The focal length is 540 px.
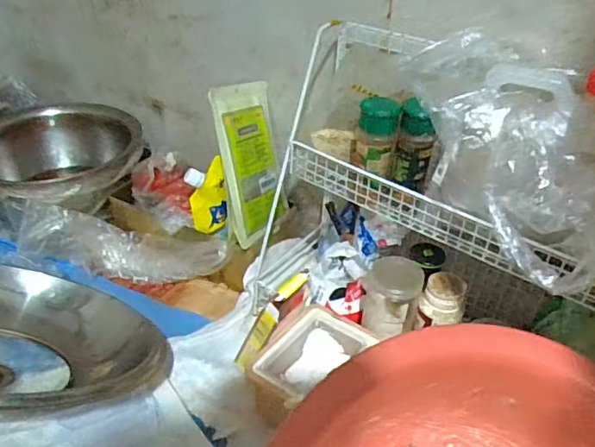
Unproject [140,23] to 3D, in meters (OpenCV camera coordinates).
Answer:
(-0.248, -0.314, 0.854)

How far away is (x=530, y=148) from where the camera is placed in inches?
16.51

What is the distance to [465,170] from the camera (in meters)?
0.484

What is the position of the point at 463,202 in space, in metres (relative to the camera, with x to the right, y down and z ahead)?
(0.151, -0.019, 0.494)

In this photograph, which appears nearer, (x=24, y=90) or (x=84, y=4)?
(x=84, y=4)

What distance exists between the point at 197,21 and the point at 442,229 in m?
0.481

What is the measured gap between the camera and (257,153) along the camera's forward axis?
2.340 feet

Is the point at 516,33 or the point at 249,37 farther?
the point at 249,37

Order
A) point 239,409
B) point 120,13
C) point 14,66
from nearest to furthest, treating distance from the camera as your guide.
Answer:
point 239,409, point 120,13, point 14,66

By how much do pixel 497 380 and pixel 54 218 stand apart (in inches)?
24.42

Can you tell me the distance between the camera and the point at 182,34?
0.812m

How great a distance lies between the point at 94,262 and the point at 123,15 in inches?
15.68

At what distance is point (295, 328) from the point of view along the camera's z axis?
58.1 cm

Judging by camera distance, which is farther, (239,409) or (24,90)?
(24,90)

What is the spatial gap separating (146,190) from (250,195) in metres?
0.195

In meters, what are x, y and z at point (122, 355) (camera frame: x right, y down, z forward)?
(-0.181, 0.135, 0.559)

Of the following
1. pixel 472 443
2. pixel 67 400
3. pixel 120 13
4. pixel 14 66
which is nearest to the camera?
pixel 472 443

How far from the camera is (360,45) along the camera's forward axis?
578 mm

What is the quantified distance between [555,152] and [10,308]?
22.56 inches

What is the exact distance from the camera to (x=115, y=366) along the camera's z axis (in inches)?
21.71

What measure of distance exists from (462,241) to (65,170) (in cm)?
68.8

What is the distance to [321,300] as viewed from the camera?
0.632 m

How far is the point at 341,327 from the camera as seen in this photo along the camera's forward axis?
0.585 meters
